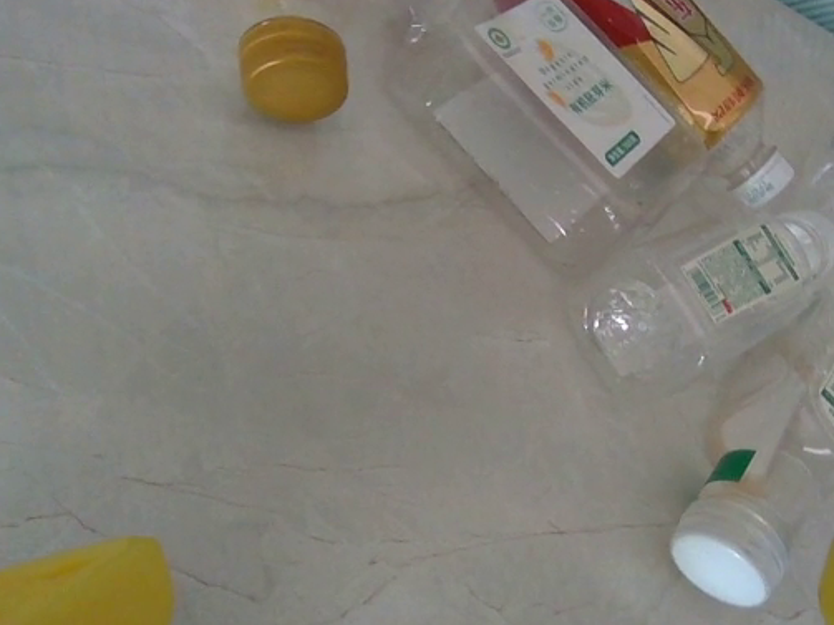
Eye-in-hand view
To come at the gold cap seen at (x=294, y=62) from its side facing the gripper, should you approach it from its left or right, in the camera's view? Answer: Right
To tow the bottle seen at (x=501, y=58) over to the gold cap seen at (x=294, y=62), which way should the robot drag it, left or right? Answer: Left
